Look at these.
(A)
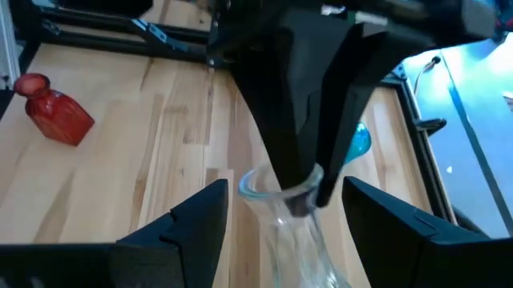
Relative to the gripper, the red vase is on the left.
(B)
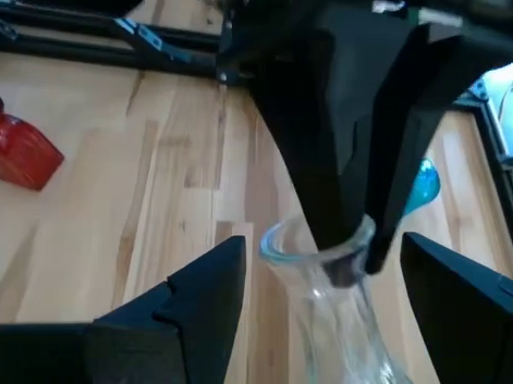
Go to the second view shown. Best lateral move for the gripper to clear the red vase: right.
